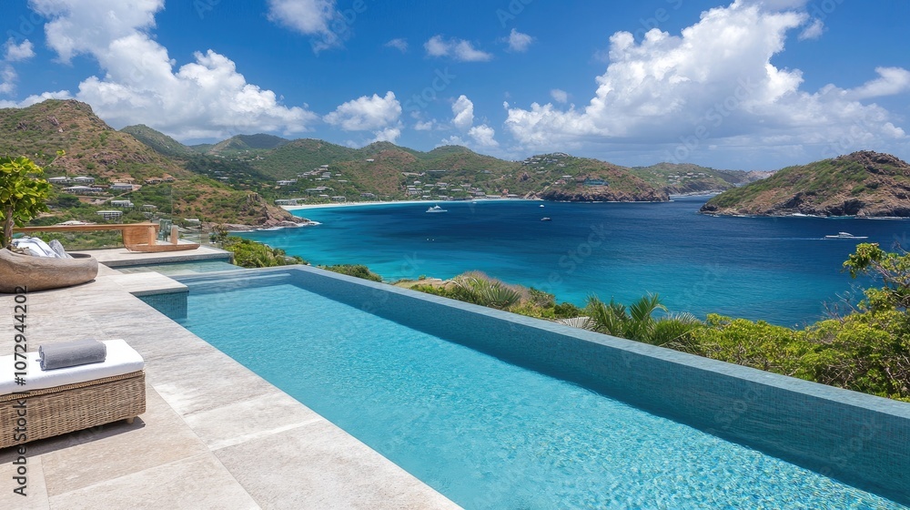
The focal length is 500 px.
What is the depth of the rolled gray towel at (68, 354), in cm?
279.1
